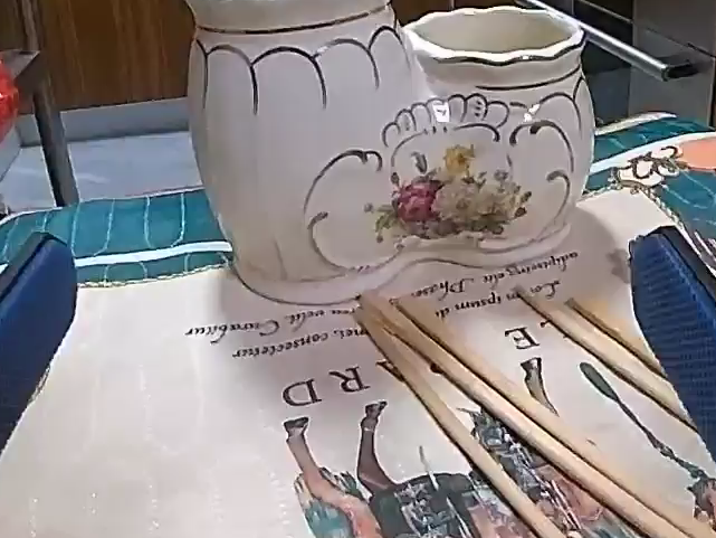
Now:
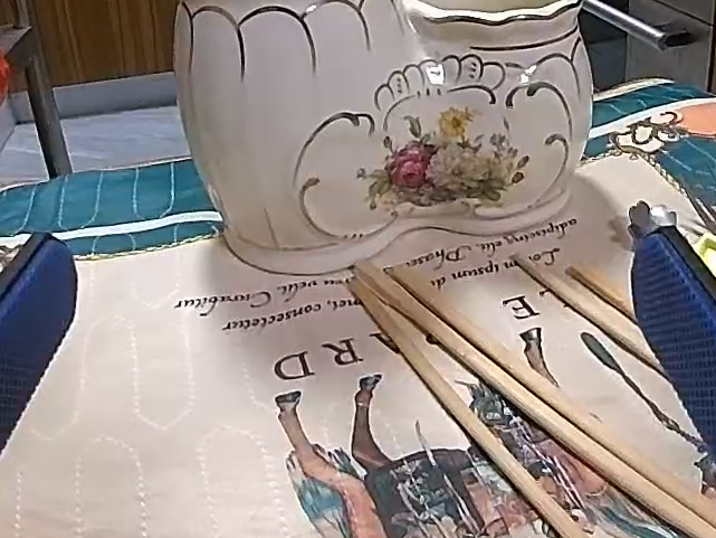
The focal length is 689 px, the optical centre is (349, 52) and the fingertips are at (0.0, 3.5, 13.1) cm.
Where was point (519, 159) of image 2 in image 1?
[522, 194]
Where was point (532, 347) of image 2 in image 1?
[532, 376]
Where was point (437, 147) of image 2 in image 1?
[442, 182]
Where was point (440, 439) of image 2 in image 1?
[443, 463]
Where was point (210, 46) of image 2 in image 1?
[223, 83]
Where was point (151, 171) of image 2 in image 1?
[162, 201]
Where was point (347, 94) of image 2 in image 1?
[356, 131]
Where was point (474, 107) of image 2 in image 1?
[478, 145]
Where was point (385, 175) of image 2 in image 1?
[392, 209]
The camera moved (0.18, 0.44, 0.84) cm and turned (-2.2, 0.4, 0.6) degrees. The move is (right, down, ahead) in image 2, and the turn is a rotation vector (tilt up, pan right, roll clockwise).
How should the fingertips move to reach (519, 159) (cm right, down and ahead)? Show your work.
Same point in image 1: (522, 194)
Lens distortion: small
Without the rotation = (522, 194) rotated by (2.2, -0.4, -0.6) degrees = (517, 165)
Parallax in y = 165 - 159 = 6 px, too small to triangulate
Depth ~ 26.2 cm
Right of the camera ~ 6.7 cm
Down from the camera ~ 4.2 cm
Offset = (right, down, depth) - fingertips = (6.7, 4.2, 26.2) - (0.0, 3.5, 13.1) = (6.7, 0.7, 13.1) cm
Between the fingers? no
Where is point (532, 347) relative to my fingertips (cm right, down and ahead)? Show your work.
Same point in image 1: (532, 376)
Lens distortion: too large to triangulate
Depth ~ 21.4 cm
Right of the camera ~ 6.2 cm
Down from the camera ~ 10.0 cm
Offset = (right, down, depth) - fingertips = (6.2, 10.0, 21.4) - (0.0, 3.5, 13.1) = (6.2, 6.5, 8.3) cm
Between the fingers? no
